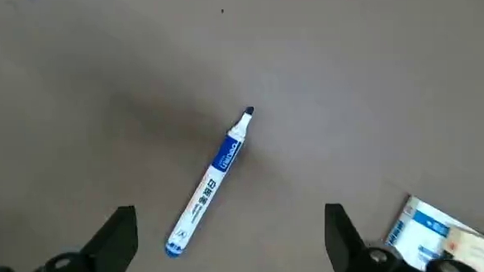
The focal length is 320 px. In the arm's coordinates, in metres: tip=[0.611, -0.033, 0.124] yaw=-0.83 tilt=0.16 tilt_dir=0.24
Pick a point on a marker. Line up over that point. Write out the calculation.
Marker: at (181, 234)
Spot straight below the gripper: (231, 164)
Offset right in the picture ≈ -0.041 m
Offset up in the picture ≈ -0.055 m
Picture right, in the arm's axes = (cos(yaw), sin(yaw)) = (cos(-0.83), sin(-0.83)) = (0.675, -0.738)
Picture up, in the arm's axes = (-sin(yaw), cos(yaw)) = (0.738, 0.675)
Move = offset right × picture right + offset up × picture up = -0.041 × (0.675, -0.738) + (-0.055) × (0.738, 0.675) = (-0.068, -0.007) m
New position = tip + move = (0.611, -0.033) + (-0.068, -0.007) = (0.543, -0.040) m
Length of the move = √((-0.068)² + (-0.007)²) = 0.068 m
Lined up to begin with (within 0.02 m)? 0.068 ≥ 0.02, so no
